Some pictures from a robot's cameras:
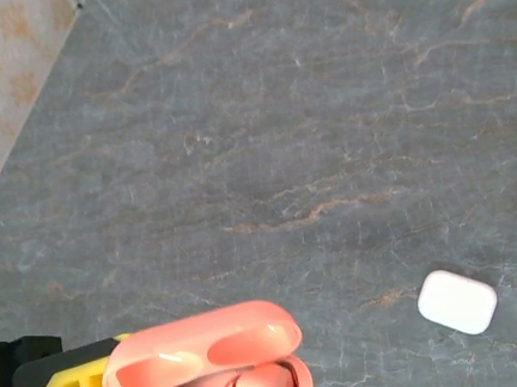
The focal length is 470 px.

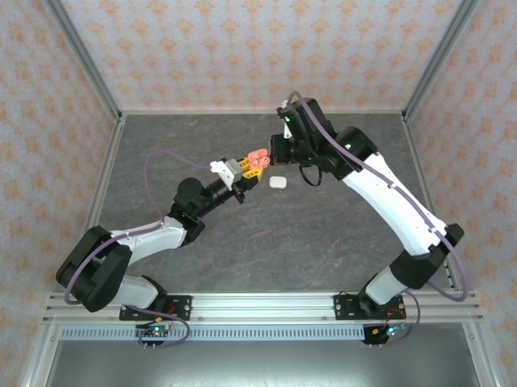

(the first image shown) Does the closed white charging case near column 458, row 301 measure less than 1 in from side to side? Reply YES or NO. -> NO
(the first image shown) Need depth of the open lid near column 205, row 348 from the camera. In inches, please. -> 5.6
